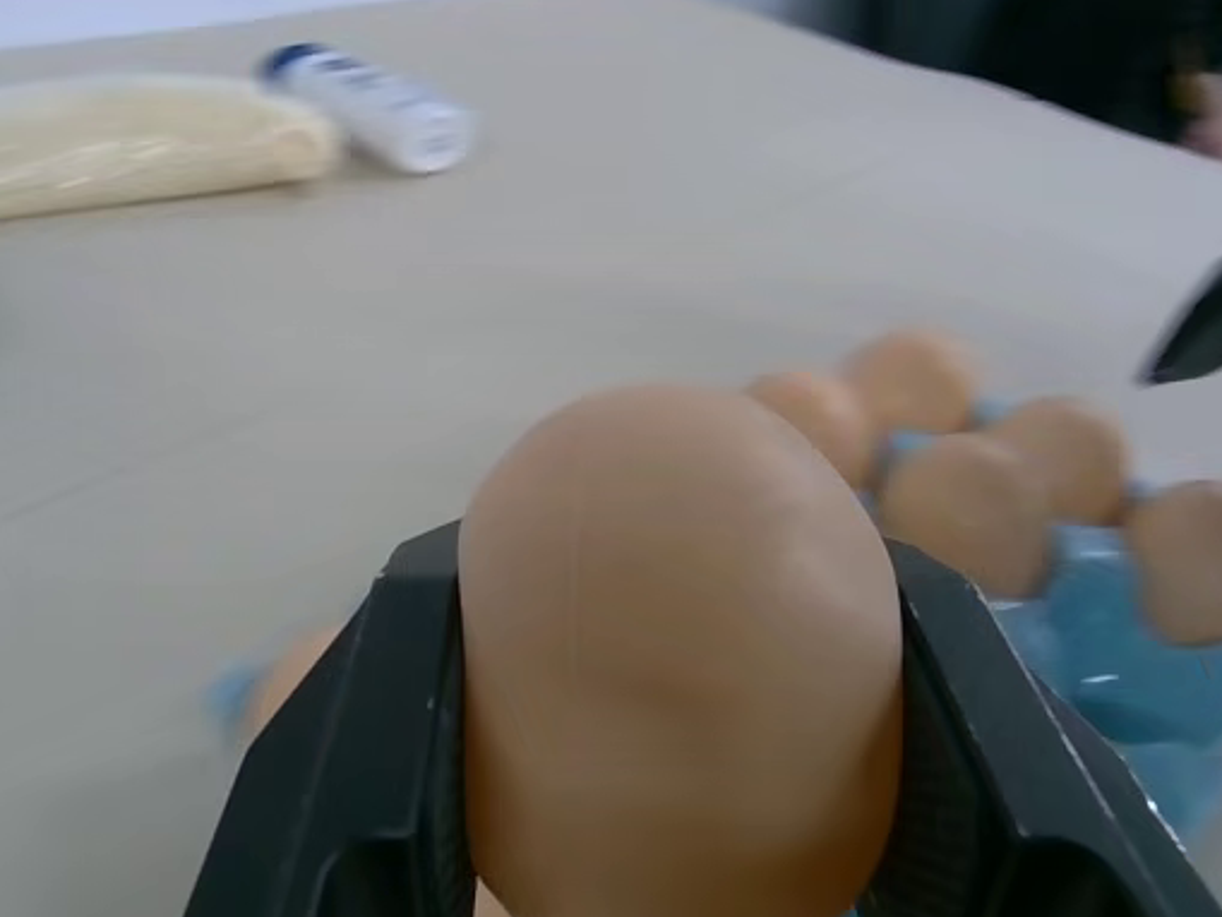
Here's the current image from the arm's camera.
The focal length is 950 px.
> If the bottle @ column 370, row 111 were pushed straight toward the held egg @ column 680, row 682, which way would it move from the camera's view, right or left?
right
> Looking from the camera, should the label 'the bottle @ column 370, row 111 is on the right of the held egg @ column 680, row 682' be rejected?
yes
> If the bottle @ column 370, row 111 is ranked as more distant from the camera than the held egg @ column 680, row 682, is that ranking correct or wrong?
correct
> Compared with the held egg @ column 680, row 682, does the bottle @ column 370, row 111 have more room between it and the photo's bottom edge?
yes
